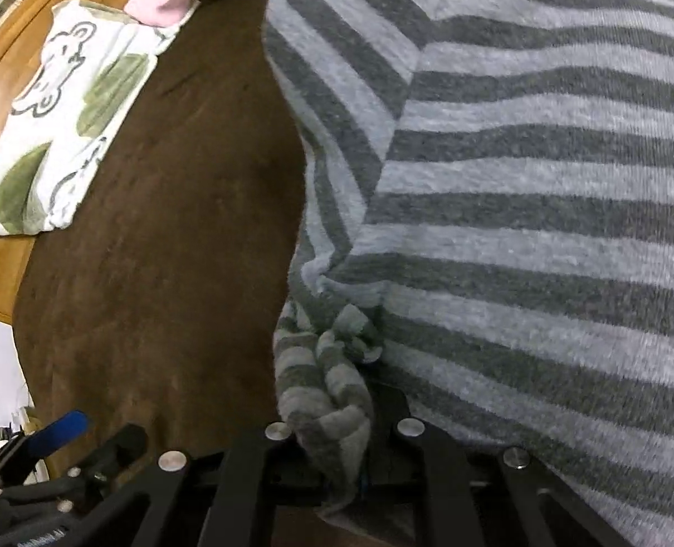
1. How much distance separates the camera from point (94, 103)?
55.3 centimeters
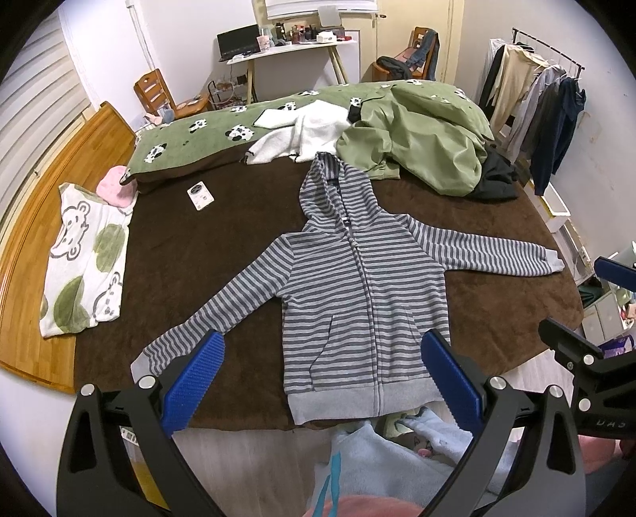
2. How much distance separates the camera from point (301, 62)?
163.3 centimeters
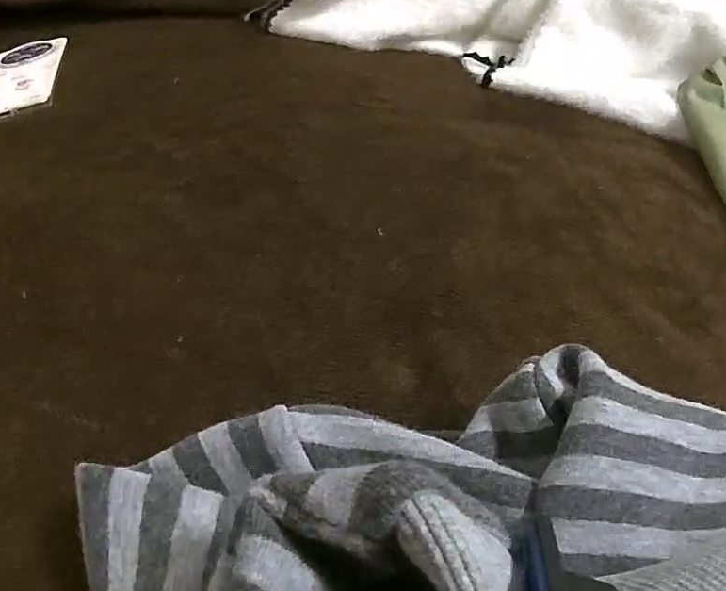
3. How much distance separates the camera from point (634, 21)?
43.8 centimeters
